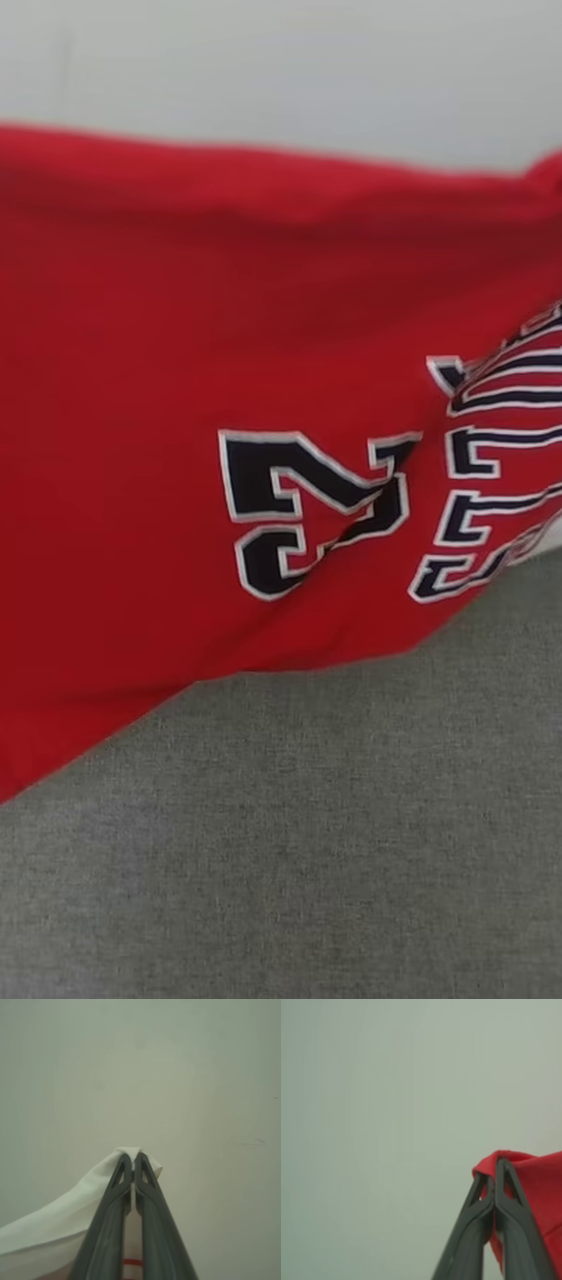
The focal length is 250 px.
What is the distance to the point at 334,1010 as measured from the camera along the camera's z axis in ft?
1.945

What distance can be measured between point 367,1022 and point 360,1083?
13.4cm

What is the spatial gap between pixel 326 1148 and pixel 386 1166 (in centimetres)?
12.0

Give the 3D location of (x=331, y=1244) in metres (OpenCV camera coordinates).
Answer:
(-0.168, 0.200, 0.513)

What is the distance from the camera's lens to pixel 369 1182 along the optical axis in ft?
1.730

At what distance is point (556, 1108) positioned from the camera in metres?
0.519

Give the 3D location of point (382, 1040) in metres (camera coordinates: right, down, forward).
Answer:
(-0.078, -0.207, 0.576)

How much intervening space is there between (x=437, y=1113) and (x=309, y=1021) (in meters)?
0.318

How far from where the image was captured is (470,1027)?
569 millimetres

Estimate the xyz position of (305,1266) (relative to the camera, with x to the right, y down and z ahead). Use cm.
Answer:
(-21.5, 23.8, 51.1)

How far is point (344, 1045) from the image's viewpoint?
1.906ft

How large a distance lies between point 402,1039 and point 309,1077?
0.660 ft

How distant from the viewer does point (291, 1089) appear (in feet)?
1.886

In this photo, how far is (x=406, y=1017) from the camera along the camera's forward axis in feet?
1.906

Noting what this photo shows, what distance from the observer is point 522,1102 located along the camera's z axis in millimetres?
528

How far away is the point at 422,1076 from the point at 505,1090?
0.583ft

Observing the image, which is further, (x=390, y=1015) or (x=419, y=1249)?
(x=390, y=1015)

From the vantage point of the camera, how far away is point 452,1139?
52.9 cm

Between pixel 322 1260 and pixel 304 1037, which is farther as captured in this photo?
pixel 304 1037

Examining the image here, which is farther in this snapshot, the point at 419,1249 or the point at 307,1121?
the point at 307,1121

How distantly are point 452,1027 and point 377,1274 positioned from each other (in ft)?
1.745
